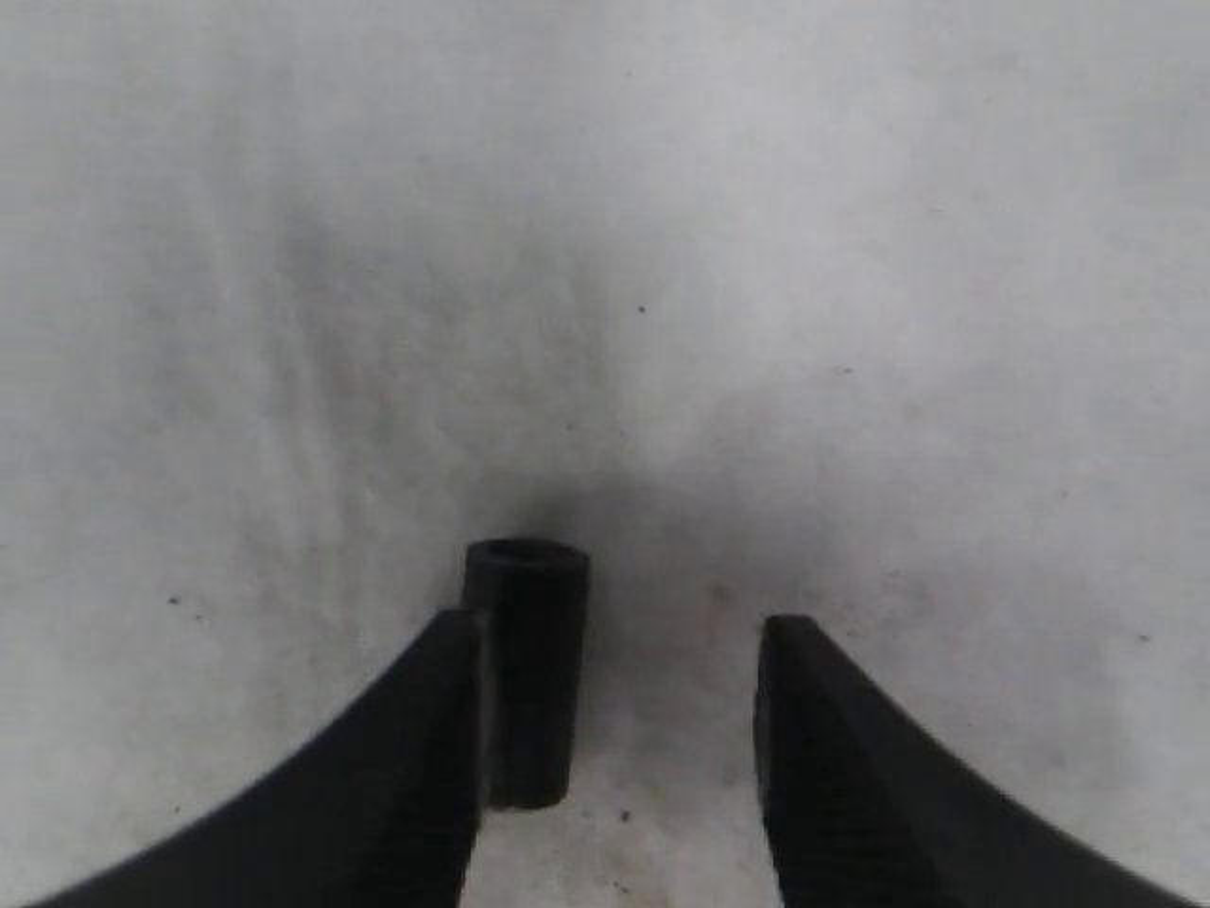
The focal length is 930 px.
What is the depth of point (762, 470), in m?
0.14
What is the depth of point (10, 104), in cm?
13.8
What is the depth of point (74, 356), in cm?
13.9
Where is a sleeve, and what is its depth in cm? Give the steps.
Position in the image: (526, 663)
Edge pixels: (513, 807), (528, 537)
Apparent size = sqrt((528 - 513)**2 + (807 - 537)**2) = 270 px
Physical size ~ 3.6 cm
Depth = focal length * physical size / apparent size = 930 * 3.6 / 270 = 12.4 cm
